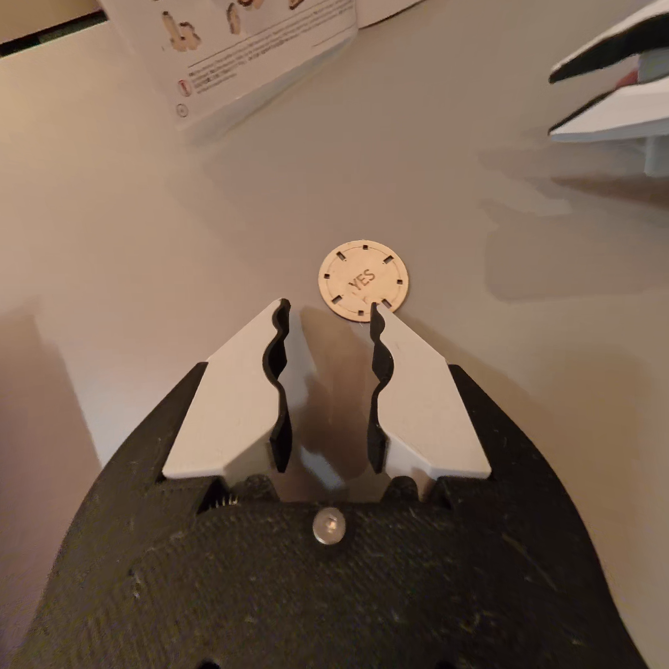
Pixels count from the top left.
What's the camera's distance to point (x=466, y=221)?
a. 8 cm b. 18 cm
b
Check whether the distance from the camera to point (x=255, y=28) is below 40 cm.
a. No b. Yes
b
Point (x=63, y=413) closer than 11 cm to the lens?
a. Yes b. No
b
Under 10 cm from the camera, point (x=2, y=115)?
a. Yes b. No
b
how far away is point (x=659, y=373) from the camera in this shot
a. 15 cm b. 25 cm c. 9 cm
a
Find which of point (x=192, y=435) and point (x=363, y=9) lies farther from the camera.
a. point (x=192, y=435) b. point (x=363, y=9)
b
How far is it from point (x=255, y=28) over to point (x=63, y=413)?
a. 40 cm b. 63 cm c. 97 cm d. 26 cm
d
